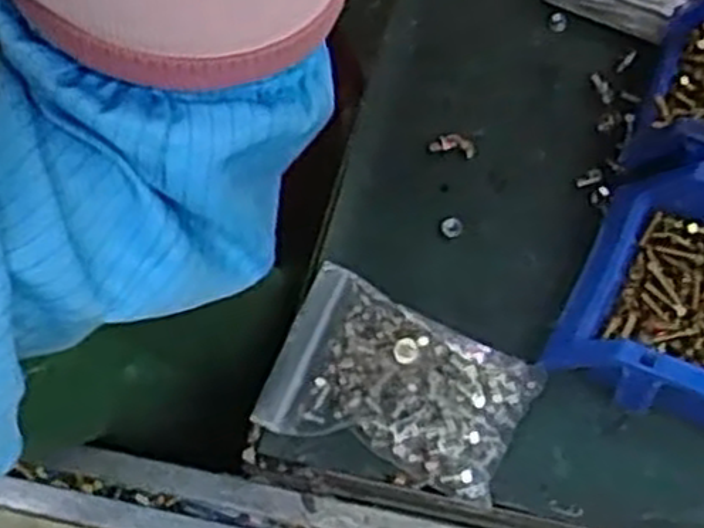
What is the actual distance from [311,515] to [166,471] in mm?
80

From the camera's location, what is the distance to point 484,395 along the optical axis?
18.85 inches

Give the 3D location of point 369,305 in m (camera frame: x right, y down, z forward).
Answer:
(0.009, 0.021, 0.513)

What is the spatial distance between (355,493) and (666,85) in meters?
0.264

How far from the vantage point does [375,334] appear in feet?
1.653

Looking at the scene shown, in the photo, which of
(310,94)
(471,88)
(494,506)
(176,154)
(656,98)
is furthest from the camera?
(471,88)

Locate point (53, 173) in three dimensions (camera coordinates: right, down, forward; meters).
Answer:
(-0.075, -0.022, 0.268)

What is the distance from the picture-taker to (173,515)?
0.519 meters

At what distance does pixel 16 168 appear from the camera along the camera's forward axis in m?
0.264

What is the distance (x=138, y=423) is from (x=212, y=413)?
3.9 cm

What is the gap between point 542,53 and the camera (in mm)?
588

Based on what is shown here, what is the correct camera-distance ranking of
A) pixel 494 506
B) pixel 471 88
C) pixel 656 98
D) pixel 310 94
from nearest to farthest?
pixel 310 94 → pixel 494 506 → pixel 656 98 → pixel 471 88

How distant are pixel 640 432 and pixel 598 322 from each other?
0.202ft

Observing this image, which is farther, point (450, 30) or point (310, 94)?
point (450, 30)

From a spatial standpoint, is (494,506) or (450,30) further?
(450,30)

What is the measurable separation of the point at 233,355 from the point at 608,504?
0.205 meters

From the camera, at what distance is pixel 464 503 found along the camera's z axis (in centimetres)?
47.0

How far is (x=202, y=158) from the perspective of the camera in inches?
10.39

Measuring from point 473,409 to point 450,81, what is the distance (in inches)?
8.12

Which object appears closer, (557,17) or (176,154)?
(176,154)

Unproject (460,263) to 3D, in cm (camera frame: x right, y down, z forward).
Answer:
(5.7, 0.0, 52.9)

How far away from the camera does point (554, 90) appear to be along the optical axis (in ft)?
1.904

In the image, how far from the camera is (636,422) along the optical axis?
485 mm
